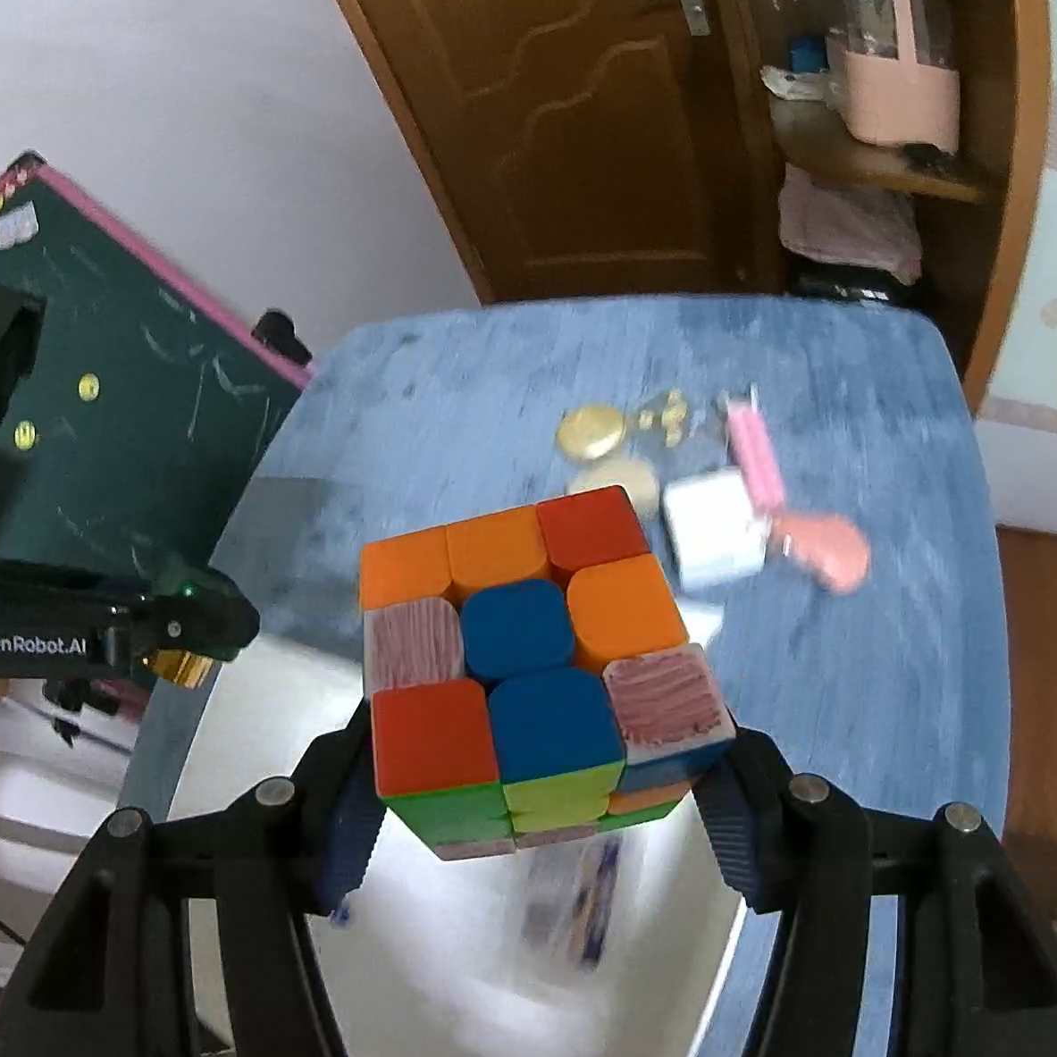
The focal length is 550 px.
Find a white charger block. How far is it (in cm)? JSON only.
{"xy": [716, 530], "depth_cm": 31.8}
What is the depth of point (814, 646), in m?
0.29
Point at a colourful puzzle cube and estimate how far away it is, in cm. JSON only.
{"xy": [542, 695], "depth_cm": 8.6}
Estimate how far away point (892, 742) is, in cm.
24.6
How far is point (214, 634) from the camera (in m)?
0.17
